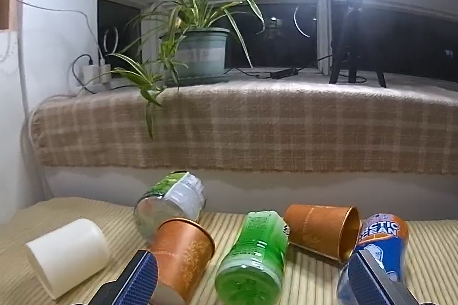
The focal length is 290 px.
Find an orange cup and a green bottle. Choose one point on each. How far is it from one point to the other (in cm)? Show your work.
Orange cup: at (182, 248), depth ≈ 27.7 cm
Green bottle: at (249, 277), depth ≈ 24.6 cm
Difference across the image ≈ 7.0 cm
Depth difference = 27.7 - 24.6 = 3.1 cm
Distance = sqrt(difference across the image^2 + depth difference^2) = sqrt(7.0^2 + 3.1^2) = 7.7 cm
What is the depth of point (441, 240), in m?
0.350
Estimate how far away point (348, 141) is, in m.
0.421
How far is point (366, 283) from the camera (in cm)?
9.3
